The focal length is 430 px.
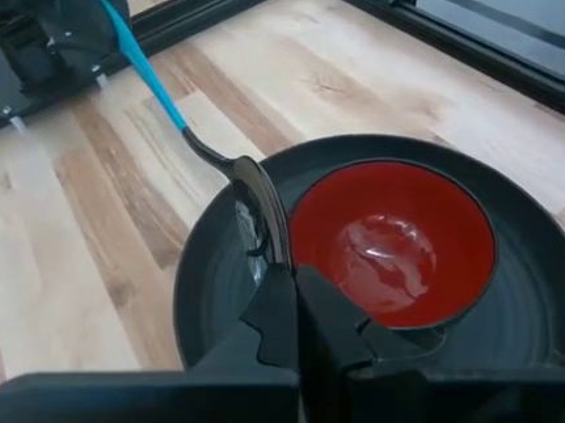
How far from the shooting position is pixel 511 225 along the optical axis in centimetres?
30.3

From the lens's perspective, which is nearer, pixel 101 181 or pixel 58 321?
pixel 58 321

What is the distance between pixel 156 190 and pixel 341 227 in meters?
0.18

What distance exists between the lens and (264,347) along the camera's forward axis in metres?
0.06

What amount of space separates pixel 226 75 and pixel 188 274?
0.27 metres

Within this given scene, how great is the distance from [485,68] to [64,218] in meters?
0.42

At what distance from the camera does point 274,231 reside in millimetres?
121

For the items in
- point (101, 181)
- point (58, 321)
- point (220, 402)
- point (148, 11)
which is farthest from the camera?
point (148, 11)

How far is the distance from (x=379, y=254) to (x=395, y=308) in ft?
0.12

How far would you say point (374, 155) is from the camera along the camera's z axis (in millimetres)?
349

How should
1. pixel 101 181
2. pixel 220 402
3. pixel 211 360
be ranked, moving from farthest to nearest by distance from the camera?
1. pixel 101 181
2. pixel 211 360
3. pixel 220 402

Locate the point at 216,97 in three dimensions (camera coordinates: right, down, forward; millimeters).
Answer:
(-71, -122, 450)

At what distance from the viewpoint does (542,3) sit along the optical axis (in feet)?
6.69

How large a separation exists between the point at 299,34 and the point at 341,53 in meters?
0.07

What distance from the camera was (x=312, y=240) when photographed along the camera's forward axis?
0.26 m

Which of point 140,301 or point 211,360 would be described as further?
point 140,301

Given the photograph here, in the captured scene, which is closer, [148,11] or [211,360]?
[211,360]

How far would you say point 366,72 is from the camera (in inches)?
17.65

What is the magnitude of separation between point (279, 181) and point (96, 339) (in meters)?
0.18

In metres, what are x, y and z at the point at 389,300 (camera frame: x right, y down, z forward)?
(0.061, 0.051, 0.250)

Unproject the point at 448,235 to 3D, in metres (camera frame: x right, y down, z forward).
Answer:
(0.097, 0.014, 0.259)

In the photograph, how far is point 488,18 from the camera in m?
2.01

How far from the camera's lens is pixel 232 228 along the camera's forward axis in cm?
31.5
